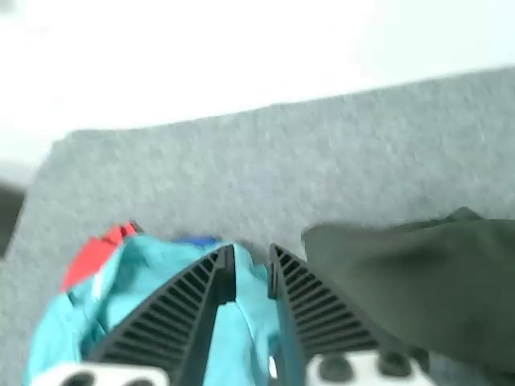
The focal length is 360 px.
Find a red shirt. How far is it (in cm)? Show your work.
Position in the image: (92, 256)
Endpoints: (59, 289), (128, 222)
Size in the image = sqrt((128 - 59)^2 + (289 - 222)^2) = 96 px
Actual size ≈ 11.6 cm
Distance from the camera = focal length * actual size / size in the image = 360 * 11.6 / 96 = 43.5 cm
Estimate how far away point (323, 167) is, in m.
0.441
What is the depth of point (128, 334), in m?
0.088
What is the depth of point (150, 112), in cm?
55.5
